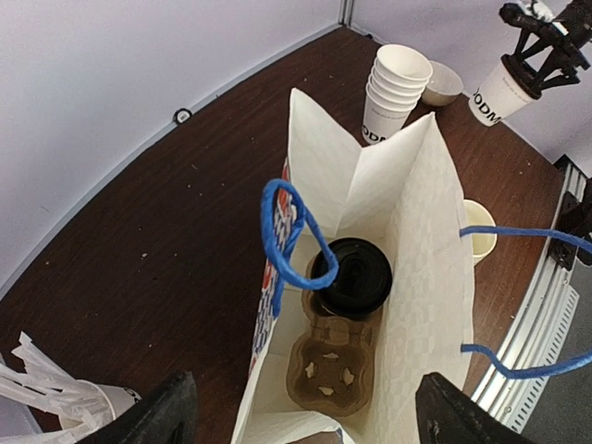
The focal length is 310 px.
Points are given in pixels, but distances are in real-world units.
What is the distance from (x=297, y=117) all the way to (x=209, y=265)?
0.988ft

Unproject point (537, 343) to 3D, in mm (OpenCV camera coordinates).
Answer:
(403, 193, 408)

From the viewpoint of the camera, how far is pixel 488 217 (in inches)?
15.90

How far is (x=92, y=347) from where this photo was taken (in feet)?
1.259

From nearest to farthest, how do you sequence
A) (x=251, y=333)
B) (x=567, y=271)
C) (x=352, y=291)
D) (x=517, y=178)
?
(x=352, y=291) → (x=251, y=333) → (x=567, y=271) → (x=517, y=178)

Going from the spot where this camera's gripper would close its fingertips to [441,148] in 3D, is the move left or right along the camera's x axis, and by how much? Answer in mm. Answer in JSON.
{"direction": "right", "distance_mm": 103}

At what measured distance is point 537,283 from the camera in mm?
454

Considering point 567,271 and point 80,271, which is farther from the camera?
point 567,271

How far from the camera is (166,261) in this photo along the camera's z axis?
447 mm

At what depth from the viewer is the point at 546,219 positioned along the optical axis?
0.511 metres

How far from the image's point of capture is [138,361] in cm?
38.3

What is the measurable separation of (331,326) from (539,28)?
49.6 centimetres

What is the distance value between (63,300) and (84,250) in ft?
0.313

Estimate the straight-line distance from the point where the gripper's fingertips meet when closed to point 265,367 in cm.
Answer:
32.9

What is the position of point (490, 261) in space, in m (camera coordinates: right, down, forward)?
(0.321, 0.052, 0.469)

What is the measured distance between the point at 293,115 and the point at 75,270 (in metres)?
0.465

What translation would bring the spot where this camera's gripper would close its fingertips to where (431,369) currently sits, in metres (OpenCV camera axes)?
(0.086, 0.042, 0.095)

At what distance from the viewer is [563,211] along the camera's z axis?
509 millimetres

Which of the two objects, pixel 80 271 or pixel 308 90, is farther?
pixel 308 90

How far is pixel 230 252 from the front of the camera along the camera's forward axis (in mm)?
459

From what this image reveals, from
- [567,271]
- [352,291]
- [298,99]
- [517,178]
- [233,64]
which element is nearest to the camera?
[298,99]

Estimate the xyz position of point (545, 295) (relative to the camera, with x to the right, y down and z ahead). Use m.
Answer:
(0.441, 0.117, 0.444)

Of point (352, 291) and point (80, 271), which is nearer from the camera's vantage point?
point (352, 291)

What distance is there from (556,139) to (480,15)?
14.00 inches

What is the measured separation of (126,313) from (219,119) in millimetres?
390

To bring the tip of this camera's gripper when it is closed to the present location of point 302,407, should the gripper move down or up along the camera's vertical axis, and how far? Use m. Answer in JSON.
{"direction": "down", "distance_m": 0.168}

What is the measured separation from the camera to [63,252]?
44.2 centimetres
